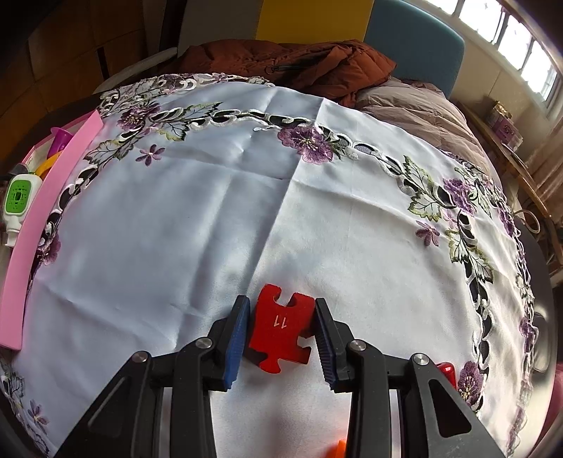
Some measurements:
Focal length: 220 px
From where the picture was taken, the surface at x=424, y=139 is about 30.7 centimetres away.
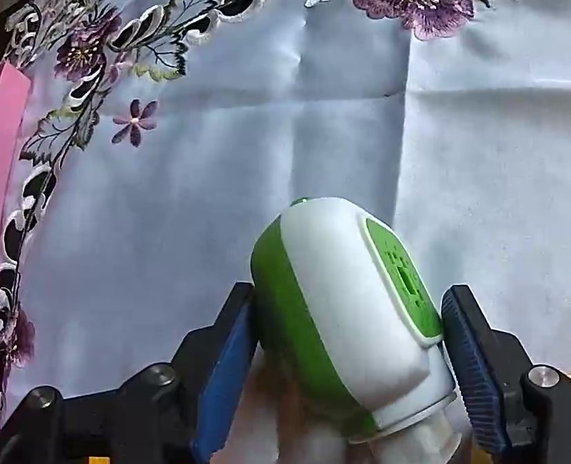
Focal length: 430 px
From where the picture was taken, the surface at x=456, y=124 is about 14.5 centimetres away.
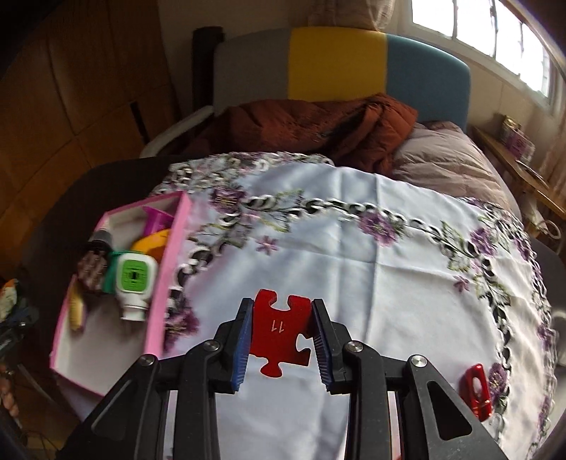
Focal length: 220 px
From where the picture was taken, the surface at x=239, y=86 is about 74.5 centimetres away.
